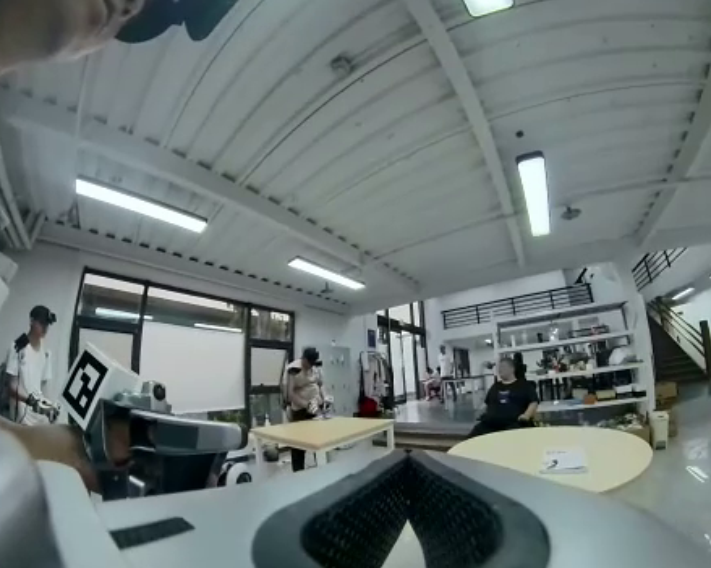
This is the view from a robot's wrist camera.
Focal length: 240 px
> Judging from the image, how far is the surface at (x=332, y=319) from the book at (x=562, y=465) (m)? Reply in plain English.
The 3D distance between the surface at (x=332, y=319) and the book at (x=562, y=465) comes to 4.93 m.
> please estimate depth for the book at (x=562, y=465)
(Unit: m) Reply in plain English.
The book at (x=562, y=465) sits 0.53 m from the camera.
> In this picture, how far from the camera is the surface at (x=404, y=182) (m)? Reply in plain English.
The surface at (x=404, y=182) sits 2.14 m from the camera.
> Taking the surface at (x=230, y=157) as the closer one, how much farther is the surface at (x=334, y=287) (m)? Reply in plain English.
The difference in camera distance, the surface at (x=334, y=287) minus the surface at (x=230, y=157), is 2.64 m.
> Camera-to-surface at (x=313, y=141) range (m)? Reply in plain English.
The distance between the lens and the surface at (x=313, y=141) is 1.78 m.
